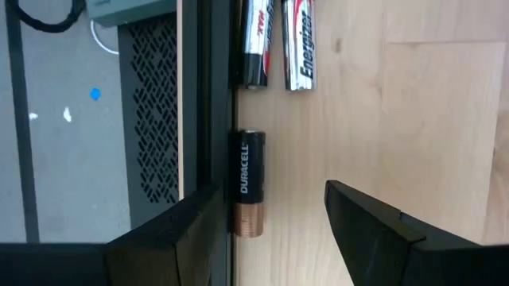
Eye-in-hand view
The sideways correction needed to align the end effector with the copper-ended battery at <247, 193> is 1.4 cm left.
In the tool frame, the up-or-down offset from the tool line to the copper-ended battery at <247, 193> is 0.2 cm down.
